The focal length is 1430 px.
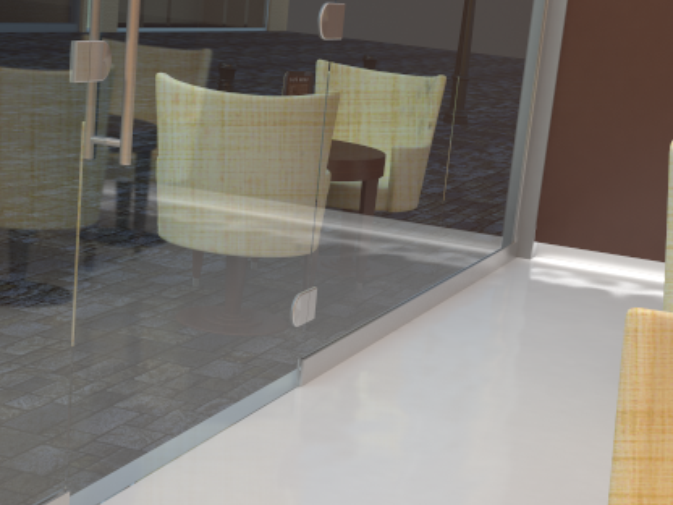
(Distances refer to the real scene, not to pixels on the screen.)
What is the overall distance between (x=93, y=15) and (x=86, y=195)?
0.43m

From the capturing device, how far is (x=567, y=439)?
492 cm

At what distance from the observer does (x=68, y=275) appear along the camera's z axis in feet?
11.7

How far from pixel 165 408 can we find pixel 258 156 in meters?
0.88

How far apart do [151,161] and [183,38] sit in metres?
0.35

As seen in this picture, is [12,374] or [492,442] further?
[492,442]

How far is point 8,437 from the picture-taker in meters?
3.40

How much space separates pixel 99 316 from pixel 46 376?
274 mm

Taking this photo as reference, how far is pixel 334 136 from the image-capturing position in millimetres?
5168

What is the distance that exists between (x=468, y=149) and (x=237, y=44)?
279 centimetres

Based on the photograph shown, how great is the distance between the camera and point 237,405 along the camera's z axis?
471 cm

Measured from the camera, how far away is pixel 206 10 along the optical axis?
4059 millimetres

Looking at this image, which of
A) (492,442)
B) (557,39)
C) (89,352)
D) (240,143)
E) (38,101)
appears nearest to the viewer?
(38,101)

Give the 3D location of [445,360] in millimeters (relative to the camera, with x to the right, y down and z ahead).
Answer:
(443, 438, 5822)

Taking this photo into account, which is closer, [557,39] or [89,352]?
[89,352]

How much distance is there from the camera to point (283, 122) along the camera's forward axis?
4.71m

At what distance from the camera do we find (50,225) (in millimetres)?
3444

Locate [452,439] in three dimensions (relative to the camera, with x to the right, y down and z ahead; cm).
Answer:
(39, 63, 479)

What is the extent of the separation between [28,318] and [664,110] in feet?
17.1

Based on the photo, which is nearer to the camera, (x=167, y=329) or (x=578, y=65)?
(x=167, y=329)

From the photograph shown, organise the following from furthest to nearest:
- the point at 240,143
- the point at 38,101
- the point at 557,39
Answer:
the point at 557,39
the point at 240,143
the point at 38,101

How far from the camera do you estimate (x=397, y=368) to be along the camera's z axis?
18.4ft

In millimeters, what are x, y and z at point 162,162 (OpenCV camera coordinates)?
(-474, -242, 3944)
